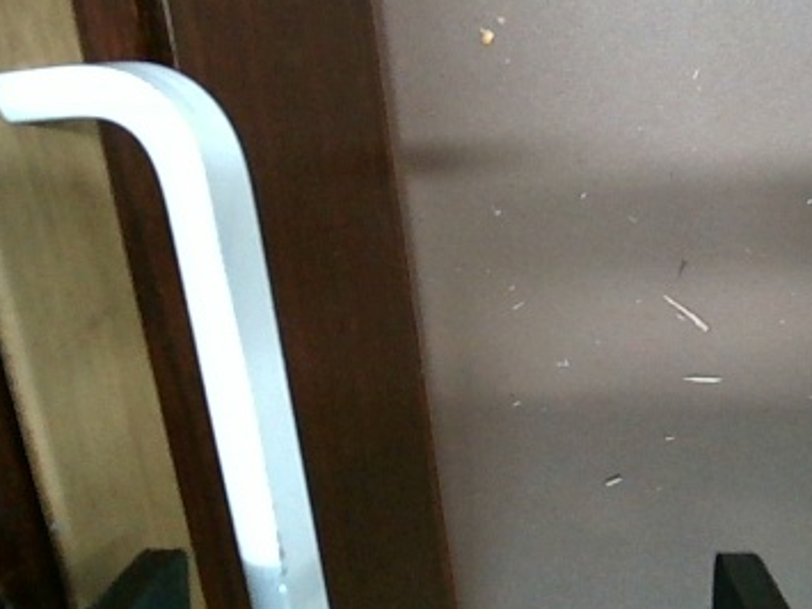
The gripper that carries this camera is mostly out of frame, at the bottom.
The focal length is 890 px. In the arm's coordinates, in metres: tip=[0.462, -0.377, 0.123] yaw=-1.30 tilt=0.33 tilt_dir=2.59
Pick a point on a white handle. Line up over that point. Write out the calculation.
White handle: at (186, 131)
Where the gripper would land: (572, 323)
Error right in the picture ≈ -0.030 m
Error up in the picture ≈ 0.088 m
Picture right, in the arm's axes = (cos(yaw), sin(yaw)) = (cos(-1.30), sin(-1.30)) = (0.267, -0.964)
Picture up, in the arm's axes = (-sin(yaw), cos(yaw)) = (0.964, 0.267)
Move = error right × picture right + error up × picture up = -0.030 × (0.267, -0.964) + 0.088 × (0.964, 0.267) = (0.077, 0.052) m
New position = tip + move = (0.462, -0.377) + (0.077, 0.052) = (0.539, -0.325) m
Length of the move = √(0.077² + 0.052²) = 0.093 m
Already lined up (within 0.02 m)? 0.093 ≥ 0.02, so no
